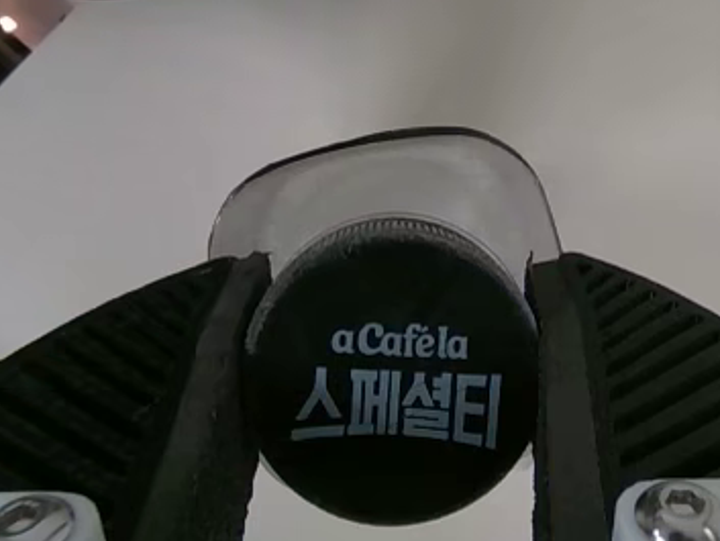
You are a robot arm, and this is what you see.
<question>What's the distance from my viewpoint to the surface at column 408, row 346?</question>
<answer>It's roughly 3.8 in from the lens.</answer>
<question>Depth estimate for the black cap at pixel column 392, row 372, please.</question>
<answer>It's roughly 3.9 in from the lens.</answer>
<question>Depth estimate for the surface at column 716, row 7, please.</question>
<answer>It's about 12.1 in away.</answer>
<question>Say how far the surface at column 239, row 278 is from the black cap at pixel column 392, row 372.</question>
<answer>Straight line: 1.1 in.</answer>
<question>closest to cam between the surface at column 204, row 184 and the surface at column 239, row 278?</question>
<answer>Going with the surface at column 239, row 278.</answer>
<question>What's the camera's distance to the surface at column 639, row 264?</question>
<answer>The camera is 12.5 in from the surface at column 639, row 264.</answer>
